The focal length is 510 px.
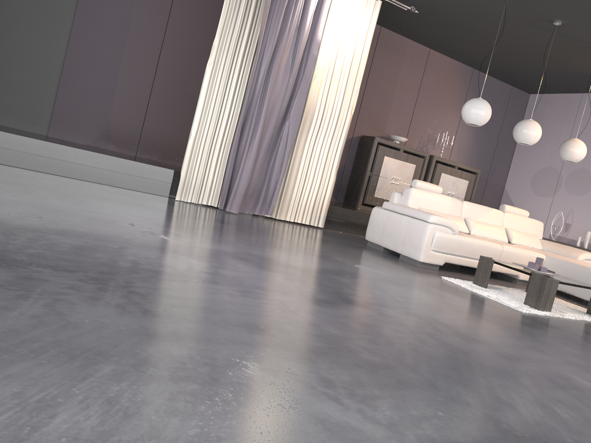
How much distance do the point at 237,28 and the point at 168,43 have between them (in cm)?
125

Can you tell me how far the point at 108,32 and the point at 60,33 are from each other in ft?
1.69

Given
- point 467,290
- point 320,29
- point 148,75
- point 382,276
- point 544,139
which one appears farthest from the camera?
point 544,139

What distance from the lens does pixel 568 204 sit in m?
8.21

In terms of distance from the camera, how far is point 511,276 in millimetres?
5726

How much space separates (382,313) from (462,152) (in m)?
6.62

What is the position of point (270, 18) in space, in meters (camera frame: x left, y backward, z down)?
(0.27, -5.44, -1.89)

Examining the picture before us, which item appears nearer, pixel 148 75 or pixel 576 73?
pixel 148 75

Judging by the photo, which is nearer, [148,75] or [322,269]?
[322,269]

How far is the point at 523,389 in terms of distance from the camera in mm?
2017

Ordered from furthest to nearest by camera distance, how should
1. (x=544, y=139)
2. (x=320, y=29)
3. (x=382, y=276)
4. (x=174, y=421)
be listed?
1. (x=544, y=139)
2. (x=320, y=29)
3. (x=382, y=276)
4. (x=174, y=421)

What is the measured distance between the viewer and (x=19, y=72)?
18.3 ft

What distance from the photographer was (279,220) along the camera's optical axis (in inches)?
239

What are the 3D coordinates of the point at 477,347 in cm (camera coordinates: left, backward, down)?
(-89, -249, 74)

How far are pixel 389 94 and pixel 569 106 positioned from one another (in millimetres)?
3198

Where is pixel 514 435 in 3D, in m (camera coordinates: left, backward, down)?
(-0.67, -1.56, 0.73)

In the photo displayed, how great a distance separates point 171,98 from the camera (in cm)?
635

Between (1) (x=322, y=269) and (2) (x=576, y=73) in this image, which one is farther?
(2) (x=576, y=73)

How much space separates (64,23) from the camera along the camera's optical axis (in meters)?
5.70

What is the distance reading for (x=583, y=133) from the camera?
8.22 metres

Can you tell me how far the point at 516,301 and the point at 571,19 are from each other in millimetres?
3437

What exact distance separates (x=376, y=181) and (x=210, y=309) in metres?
5.70

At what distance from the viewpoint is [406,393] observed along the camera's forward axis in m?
1.67
